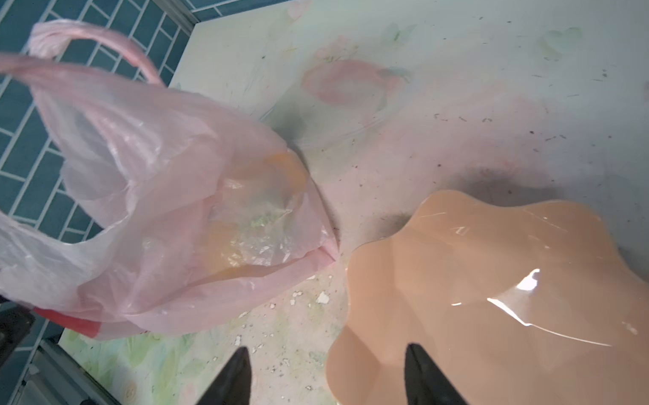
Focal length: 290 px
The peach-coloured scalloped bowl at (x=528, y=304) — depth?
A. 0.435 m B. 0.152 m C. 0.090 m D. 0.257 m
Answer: D. 0.257 m
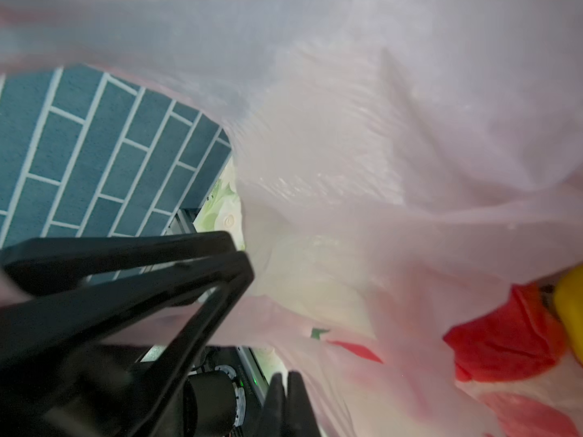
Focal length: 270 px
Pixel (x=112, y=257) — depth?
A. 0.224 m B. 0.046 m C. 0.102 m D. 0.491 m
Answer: C. 0.102 m
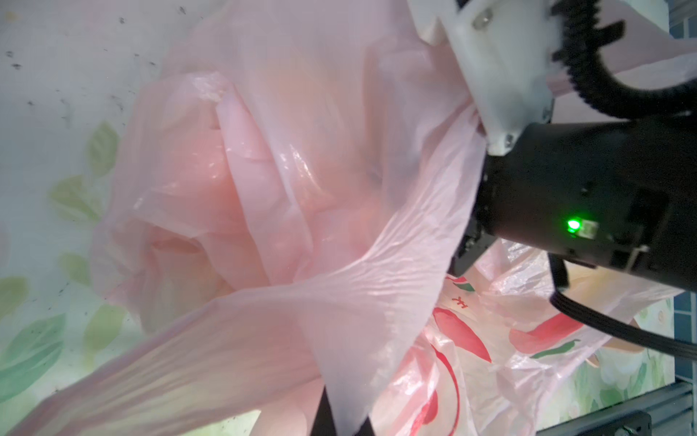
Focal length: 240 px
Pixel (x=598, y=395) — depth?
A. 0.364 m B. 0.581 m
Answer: A. 0.364 m
